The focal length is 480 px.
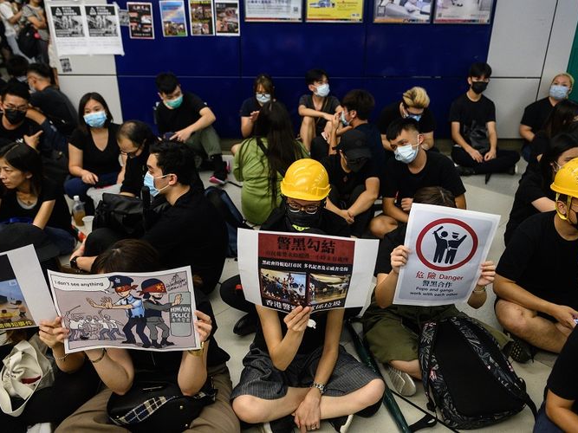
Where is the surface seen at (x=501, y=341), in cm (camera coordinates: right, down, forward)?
(111, 65, 246)

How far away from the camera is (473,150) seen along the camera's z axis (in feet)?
17.7

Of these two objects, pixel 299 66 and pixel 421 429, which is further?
pixel 299 66

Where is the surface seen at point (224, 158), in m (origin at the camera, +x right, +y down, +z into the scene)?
(-0.79, -0.72, 5.86)

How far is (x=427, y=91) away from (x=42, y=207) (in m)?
4.38

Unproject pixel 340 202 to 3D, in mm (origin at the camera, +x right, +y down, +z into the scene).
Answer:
(410, -113, 3747)

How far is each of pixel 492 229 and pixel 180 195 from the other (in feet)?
5.77

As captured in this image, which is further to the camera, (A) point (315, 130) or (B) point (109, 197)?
(A) point (315, 130)

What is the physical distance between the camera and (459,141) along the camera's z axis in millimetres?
5455

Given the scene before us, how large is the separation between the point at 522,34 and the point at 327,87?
2.37 metres

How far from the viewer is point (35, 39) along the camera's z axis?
647cm

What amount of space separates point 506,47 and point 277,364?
5.06m

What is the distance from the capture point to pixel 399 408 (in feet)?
7.61

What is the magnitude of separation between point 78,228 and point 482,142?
4351 millimetres

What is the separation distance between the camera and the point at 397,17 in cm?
539

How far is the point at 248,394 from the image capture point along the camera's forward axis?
2.07 m

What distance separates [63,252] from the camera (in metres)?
3.67

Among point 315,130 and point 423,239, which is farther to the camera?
point 315,130

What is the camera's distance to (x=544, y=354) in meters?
2.68

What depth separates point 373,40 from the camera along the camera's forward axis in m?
5.48

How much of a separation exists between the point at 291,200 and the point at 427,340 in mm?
958

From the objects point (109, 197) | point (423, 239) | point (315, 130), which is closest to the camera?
point (423, 239)

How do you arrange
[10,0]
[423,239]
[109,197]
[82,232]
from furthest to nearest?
[10,0] > [82,232] > [109,197] > [423,239]
